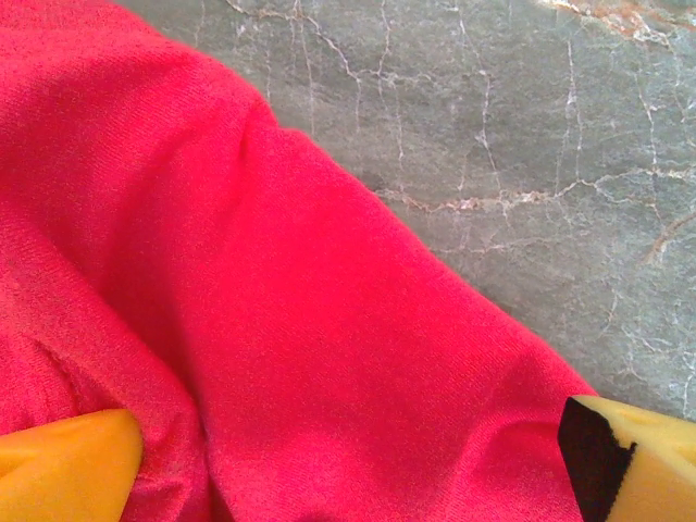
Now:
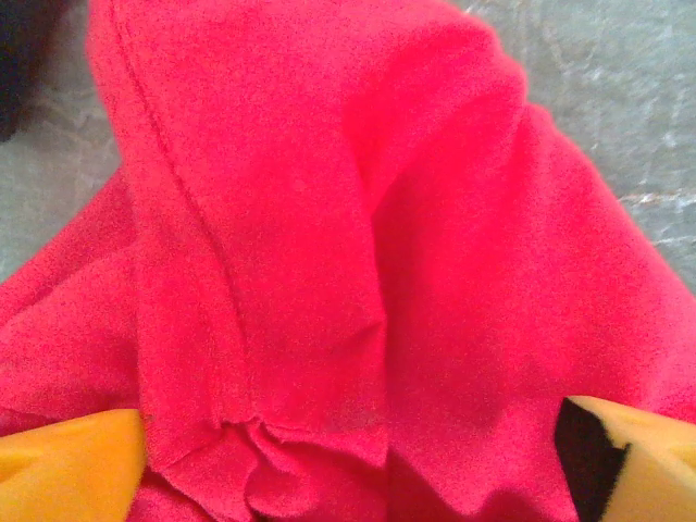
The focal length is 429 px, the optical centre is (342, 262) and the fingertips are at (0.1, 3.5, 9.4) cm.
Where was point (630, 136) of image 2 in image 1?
[439, 140]
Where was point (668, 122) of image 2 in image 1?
[478, 121]
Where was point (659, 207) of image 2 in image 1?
[482, 212]
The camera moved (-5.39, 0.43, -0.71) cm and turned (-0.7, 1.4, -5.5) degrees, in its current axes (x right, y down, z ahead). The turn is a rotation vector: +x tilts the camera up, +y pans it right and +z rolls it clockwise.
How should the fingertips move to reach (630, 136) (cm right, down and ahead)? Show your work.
Same point in image 1: (439, 140)
Lens distortion: small
Without the rotation = (439, 140) rotated by (0.7, -1.4, 5.5) degrees = (440, 144)
Parallax in x = 440 − 630 = -190 px
Pixels from centre = 440 − 342 = 98 px
Depth = (focal length × move right − pixels from centre × move ahead) ÷ parallax = (429 × (-5.39) − 98 × (-0.71)) ÷ (-190) = (-2312.31 − (-69.58)) ÷ (-190) = -2242.73 ÷ (-190) = 11.8 cm
Right of the camera = (x − centre x) × depth ÷ focal length = (630 − 342) × 11.8 ÷ 429 = 7.9 cm
Down from the camera = (y − centre y) × depth ÷ focal length = (136 − 262) × 11.8 ÷ 429 = -3.5 cm
Offset = (right, down, depth) − fingertips = (7.9, -3.5, 11.8) − (0.1, 3.5, 9.4) = (7.8, -7.0, 2.4) cm
Between the fingers? no
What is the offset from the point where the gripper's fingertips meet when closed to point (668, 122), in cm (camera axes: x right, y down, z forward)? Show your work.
Same point in image 1: (478, 121)
Lens distortion: small
Without the rotation = (478, 121) rotated by (0.7, -1.4, 5.5) degrees = (480, 129)
Parallax in x = 480 − 668 = -188 px
Pixels from centre = 480 − 342 = 138 px
Depth = (focal length × move right − pixels from centre × move ahead) ÷ parallax = (429 × (-5.39) − 138 × (-0.71)) ÷ (-188) = (-2312.31 − (-97.98)) ÷ (-188) = -2214.33 ÷ (-188) = 11.8 cm
Right of the camera = (x − centre x) × depth ÷ focal length = (668 − 342) × 11.8 ÷ 429 = 9.0 cm
Down from the camera = (y − centre y) × depth ÷ focal length = (122 − 262) × 11.8 ÷ 429 = -3.9 cm
Offset = (right, down, depth) − fingertips = (9.0, -3.9, 11.8) − (0.1, 3.5, 9.4) = (8.9, -7.4, 2.4) cm
Between the fingers? no
